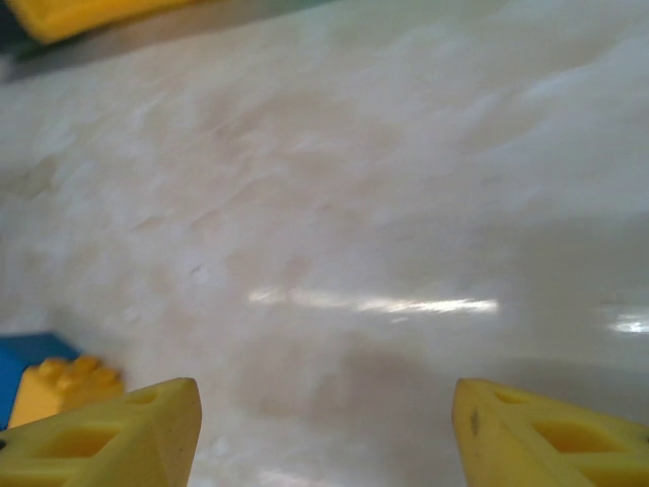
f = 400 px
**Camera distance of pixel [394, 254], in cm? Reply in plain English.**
Along the camera's viewing axis, pixel [394, 254] is 14.1 centimeters out.

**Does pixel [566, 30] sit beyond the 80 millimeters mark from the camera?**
yes

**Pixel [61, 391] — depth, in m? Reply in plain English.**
Relative to the camera, pixel [61, 391] sits at a depth of 0.171 meters.

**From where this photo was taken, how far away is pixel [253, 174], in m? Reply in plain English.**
The range from the camera to pixel [253, 174] is 0.175 meters.

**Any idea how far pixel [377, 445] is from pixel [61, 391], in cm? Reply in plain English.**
The Euclidean distance from pixel [377, 445] to pixel [61, 391] measures 13.7 centimeters.

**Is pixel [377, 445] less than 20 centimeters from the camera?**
yes

